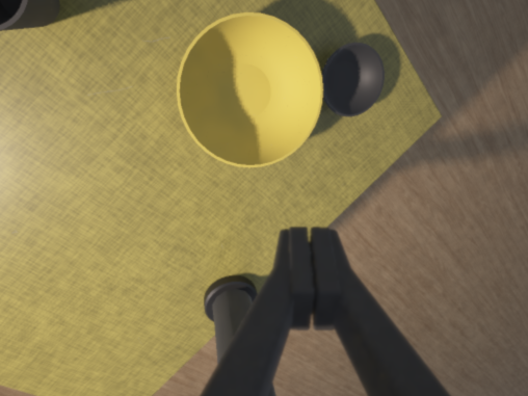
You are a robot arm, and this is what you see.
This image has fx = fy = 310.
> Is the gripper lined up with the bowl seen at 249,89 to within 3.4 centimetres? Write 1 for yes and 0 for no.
0
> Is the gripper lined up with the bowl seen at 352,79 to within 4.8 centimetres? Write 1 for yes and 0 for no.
0
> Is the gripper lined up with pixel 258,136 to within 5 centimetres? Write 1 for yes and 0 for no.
0
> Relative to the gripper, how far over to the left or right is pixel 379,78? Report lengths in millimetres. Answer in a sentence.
The off-center distance of pixel 379,78 from the gripper centerline is 126 millimetres right.
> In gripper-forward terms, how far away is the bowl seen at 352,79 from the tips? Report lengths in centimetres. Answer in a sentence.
The forward offset of the bowl seen at 352,79 from the gripper's fingertips along the tool axis is 37.1 centimetres.
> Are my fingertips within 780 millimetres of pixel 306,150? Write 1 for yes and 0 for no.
1
